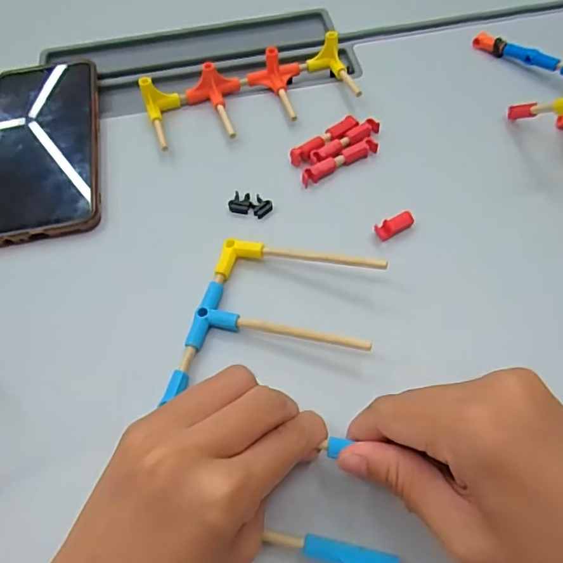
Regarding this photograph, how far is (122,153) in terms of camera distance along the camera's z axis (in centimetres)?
35.5

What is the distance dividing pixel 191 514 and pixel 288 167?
23.7cm

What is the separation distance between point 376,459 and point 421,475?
1.9 centimetres

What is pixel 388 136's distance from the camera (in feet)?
1.168

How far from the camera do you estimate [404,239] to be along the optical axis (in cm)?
31.1

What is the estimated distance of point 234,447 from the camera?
0.632 ft

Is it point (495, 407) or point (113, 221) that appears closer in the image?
point (495, 407)

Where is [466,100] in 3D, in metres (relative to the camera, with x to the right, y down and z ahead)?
(0.136, -0.133, 0.371)

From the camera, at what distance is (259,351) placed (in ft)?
0.912

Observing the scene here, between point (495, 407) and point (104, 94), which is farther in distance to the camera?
point (104, 94)

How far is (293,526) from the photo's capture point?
23.2 cm

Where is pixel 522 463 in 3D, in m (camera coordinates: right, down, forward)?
(0.081, 0.061, 0.168)

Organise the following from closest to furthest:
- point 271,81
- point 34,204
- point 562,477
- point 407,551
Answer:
1. point 562,477
2. point 407,551
3. point 34,204
4. point 271,81

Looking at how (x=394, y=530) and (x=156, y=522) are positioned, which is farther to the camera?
(x=394, y=530)

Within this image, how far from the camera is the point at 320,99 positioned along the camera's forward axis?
38.0 cm

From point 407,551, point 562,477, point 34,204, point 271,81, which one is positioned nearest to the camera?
point 562,477

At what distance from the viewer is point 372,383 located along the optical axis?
26.1 centimetres

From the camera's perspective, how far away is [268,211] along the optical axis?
0.325 m

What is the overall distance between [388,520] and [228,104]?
29.6cm

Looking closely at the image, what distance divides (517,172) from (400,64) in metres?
0.130

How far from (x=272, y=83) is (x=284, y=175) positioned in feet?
0.284

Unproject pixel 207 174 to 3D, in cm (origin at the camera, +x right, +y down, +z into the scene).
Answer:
(-5.1, -7.3, 34.4)

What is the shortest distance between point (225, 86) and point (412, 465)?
0.291 metres
